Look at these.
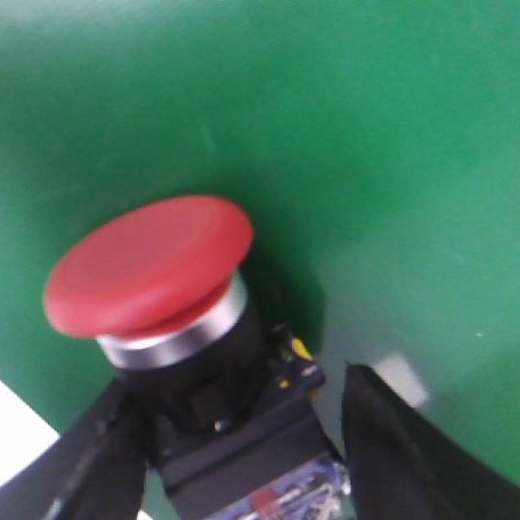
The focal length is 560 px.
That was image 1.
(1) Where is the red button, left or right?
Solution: left
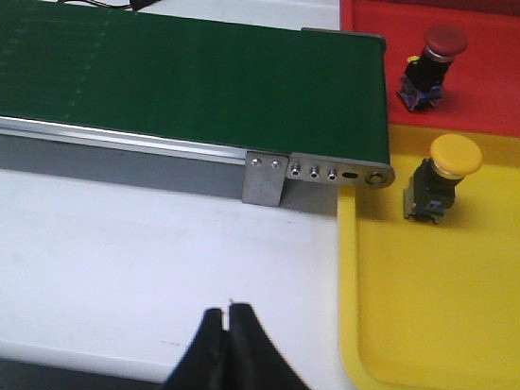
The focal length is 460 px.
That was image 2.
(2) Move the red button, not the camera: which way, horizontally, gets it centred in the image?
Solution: left
